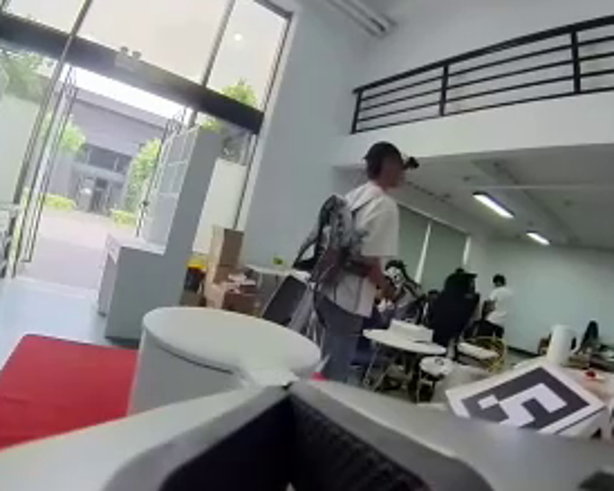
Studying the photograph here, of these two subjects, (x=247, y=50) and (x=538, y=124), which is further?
(x=247, y=50)

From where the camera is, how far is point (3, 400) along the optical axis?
0.289 meters

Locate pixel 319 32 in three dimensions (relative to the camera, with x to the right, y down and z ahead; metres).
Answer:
(0.204, -2.737, 3.885)

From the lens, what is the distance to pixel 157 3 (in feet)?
9.578

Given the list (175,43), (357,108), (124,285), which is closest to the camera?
(124,285)

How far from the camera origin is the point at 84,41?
2550 mm

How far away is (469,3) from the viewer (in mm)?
3110

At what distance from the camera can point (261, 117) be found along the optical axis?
12.259ft

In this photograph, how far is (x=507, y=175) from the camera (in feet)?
11.880

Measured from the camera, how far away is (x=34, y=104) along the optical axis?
242.0cm

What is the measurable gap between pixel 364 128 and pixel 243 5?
7.110 feet

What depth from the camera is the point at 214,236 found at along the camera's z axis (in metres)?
3.292

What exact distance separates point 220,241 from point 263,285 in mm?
596

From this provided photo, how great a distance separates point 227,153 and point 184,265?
1718 millimetres

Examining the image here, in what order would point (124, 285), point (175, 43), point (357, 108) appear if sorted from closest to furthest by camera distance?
point (124, 285), point (175, 43), point (357, 108)

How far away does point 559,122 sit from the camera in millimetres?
2254

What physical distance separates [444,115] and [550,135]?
3.644 feet

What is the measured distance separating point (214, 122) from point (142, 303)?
2219mm

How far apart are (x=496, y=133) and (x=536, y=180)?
1311 millimetres

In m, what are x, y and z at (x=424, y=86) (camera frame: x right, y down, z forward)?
(1.375, -1.799, 3.562)

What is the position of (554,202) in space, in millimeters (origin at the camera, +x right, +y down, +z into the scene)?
(3245, -508, 3934)
